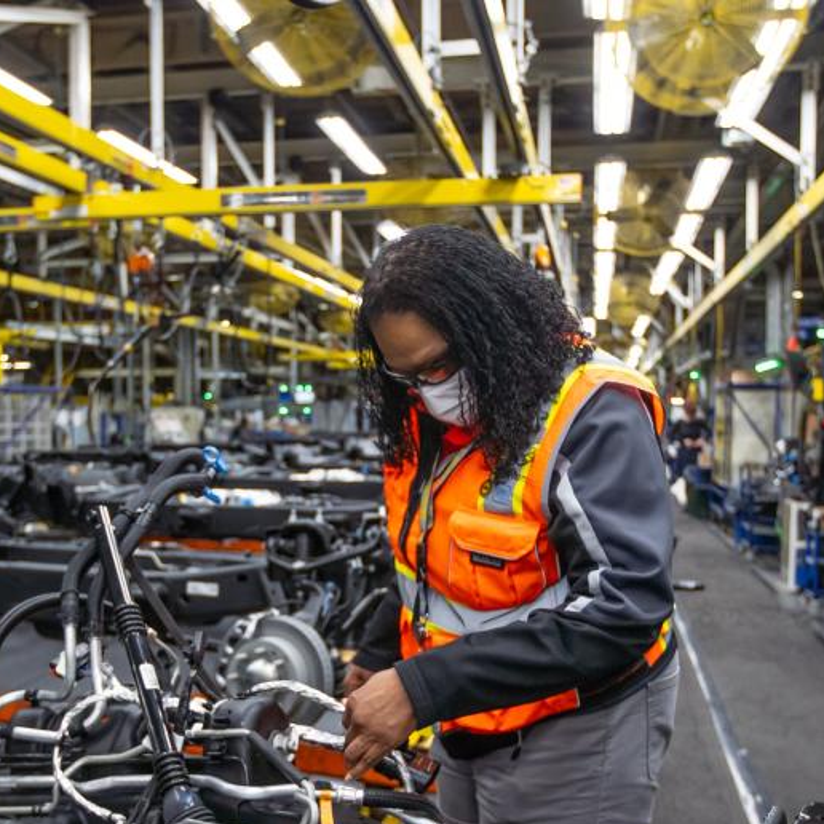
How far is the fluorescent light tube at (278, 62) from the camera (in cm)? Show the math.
Edge pixels: (256, 45), (293, 89)
True size ~ 28.7 cm
Apparent size = sqrt((293 - 256)**2 + (89 - 45)**2) = 57 px
Focal length ~ 1190 px
Depth = focal length * true size / apparent size = 1190 * 28.7 / 57 = 599.2 cm
